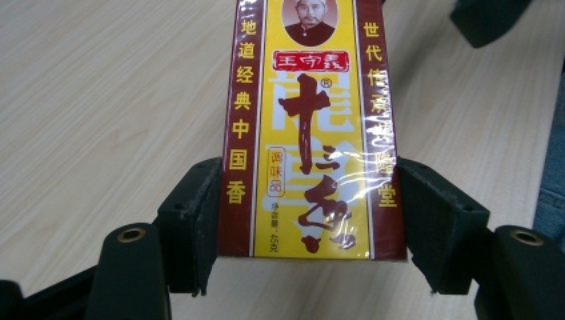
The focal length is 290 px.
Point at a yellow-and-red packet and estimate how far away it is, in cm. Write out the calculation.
Location: (311, 206)
Edge pixels: (225, 130), (393, 130)
Size in the image = 393 - 225 = 168 px
True size ≈ 5.2 cm
Depth = focal length * true size / size in the image = 290 * 5.2 / 168 = 9.0 cm
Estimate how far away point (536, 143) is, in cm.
16.9
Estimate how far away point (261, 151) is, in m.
0.087
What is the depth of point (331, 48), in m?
0.095
